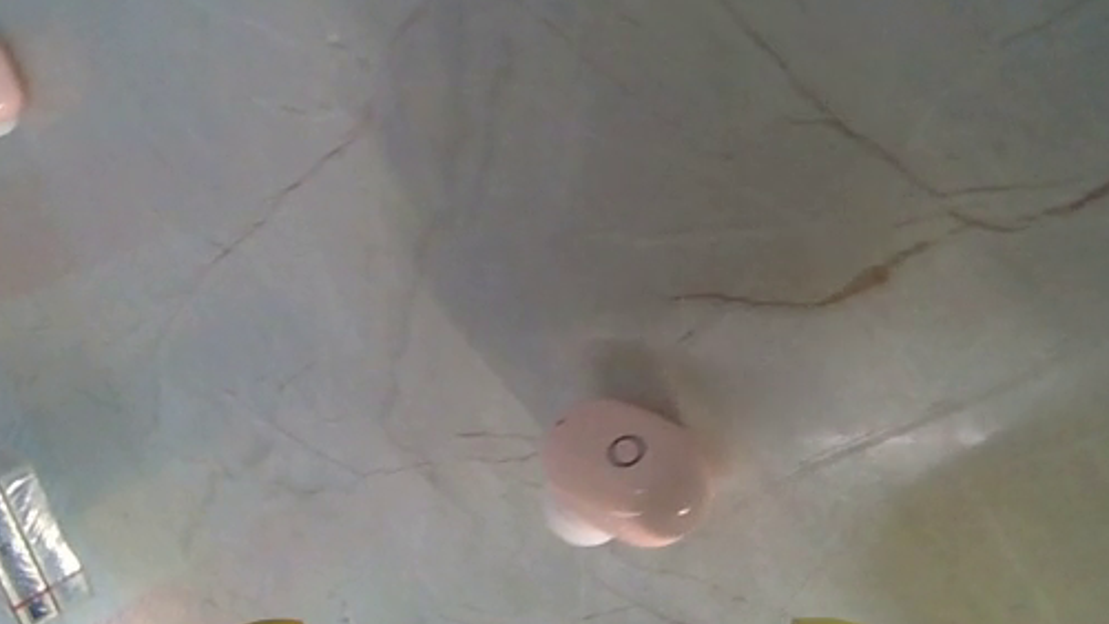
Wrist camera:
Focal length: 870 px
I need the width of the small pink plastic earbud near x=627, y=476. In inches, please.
0.8 inches
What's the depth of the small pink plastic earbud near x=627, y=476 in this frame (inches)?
3.9 inches
